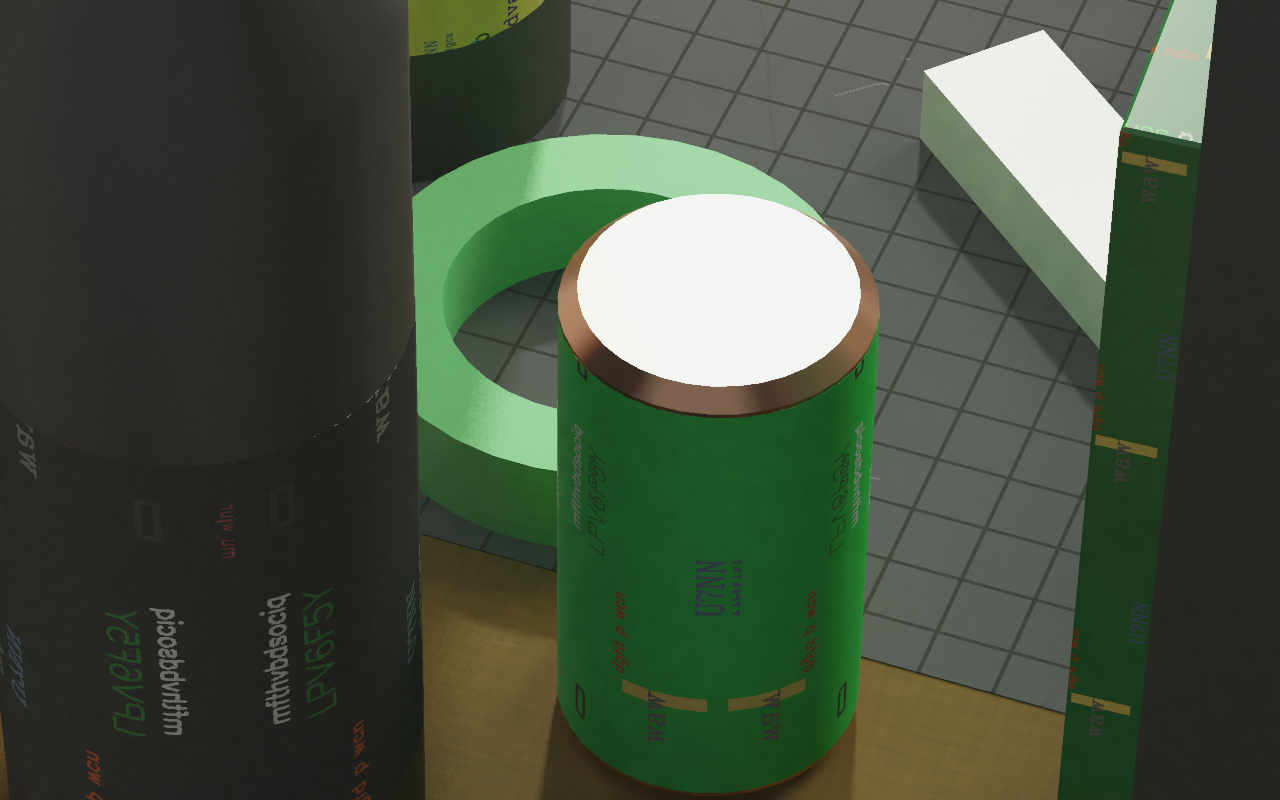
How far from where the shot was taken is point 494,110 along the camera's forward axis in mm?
1355

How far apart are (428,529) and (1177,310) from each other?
261mm

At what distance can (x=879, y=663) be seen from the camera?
49.17 inches

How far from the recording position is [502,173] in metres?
1.328

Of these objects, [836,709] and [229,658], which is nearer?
[229,658]

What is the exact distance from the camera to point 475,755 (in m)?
1.228

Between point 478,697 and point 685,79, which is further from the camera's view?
point 685,79

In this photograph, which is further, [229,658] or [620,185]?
[620,185]

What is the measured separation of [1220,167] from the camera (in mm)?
880

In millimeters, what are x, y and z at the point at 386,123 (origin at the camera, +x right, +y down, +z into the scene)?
(-47, -51, 1046)

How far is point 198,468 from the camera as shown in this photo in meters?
1.071

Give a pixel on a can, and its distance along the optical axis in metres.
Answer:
(713,491), 1.150 metres

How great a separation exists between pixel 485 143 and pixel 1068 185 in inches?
5.58

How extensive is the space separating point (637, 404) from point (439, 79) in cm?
22.0

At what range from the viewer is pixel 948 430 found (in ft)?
4.271

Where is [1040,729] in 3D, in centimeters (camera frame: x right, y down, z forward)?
(8.7, 7.2, 123.5)

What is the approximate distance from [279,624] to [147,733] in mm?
40

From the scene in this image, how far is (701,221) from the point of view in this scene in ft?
3.840
